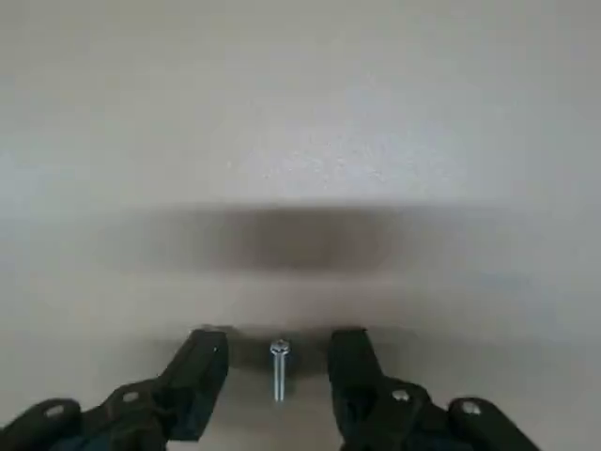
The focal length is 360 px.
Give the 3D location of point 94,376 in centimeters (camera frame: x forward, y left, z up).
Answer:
(17.3, 10.0, -7.0)

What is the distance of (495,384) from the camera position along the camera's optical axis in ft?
0.526

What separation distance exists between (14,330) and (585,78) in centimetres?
27.9

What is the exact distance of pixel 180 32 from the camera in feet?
0.514

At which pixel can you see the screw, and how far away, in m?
[279,375], 0.163 m

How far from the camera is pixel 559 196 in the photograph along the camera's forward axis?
0.152m

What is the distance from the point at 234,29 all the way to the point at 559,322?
0.621ft

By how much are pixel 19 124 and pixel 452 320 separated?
215 mm

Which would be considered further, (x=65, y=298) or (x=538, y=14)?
(x=65, y=298)

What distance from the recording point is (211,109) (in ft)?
0.520

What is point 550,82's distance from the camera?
0.149 meters

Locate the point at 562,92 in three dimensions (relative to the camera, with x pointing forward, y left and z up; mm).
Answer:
(149, -107, 57)

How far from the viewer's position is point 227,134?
159mm

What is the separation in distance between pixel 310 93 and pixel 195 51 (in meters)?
0.053

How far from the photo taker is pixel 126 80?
0.525ft

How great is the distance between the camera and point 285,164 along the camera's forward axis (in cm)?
15.8
